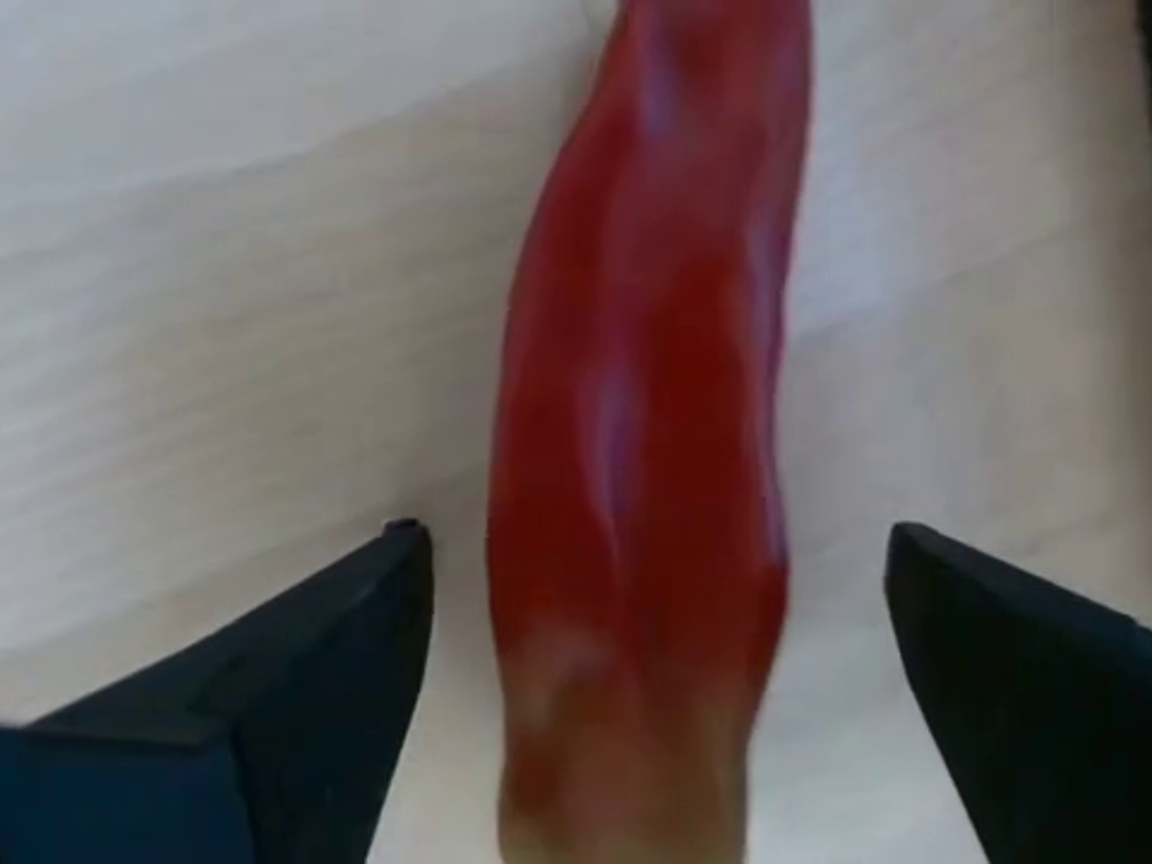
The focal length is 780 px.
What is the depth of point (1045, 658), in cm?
7.5
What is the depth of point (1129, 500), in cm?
12.4
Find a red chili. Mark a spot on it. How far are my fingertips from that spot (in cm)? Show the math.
Where the fingertips would meet: pixel (662, 566), depth ≈ 10.9 cm
Red chili: pixel (651, 481), depth ≈ 8.7 cm
Forward = object depth − fingertip depth = 8.7 − 10.9 = -2.2 cm
Right of the fingertips ≈ -0.3 cm
Down from the fingertips ≈ -1.3 cm
Total distance = √(forward² + right² + down²) = √((-2.2)² + (-0.3)² + (-1.3)²) = 2.6 cm
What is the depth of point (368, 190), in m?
0.095
